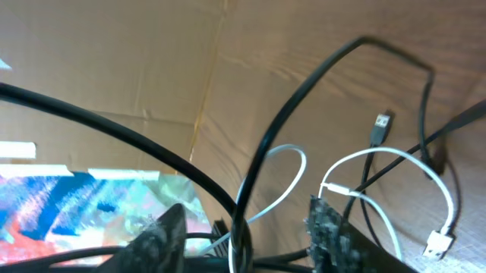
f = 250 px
(1) Tell me how far the end effector's fingertips are from the white plug seen at 439,241. Reply in plain English.
Solution: roughly 9.1 inches
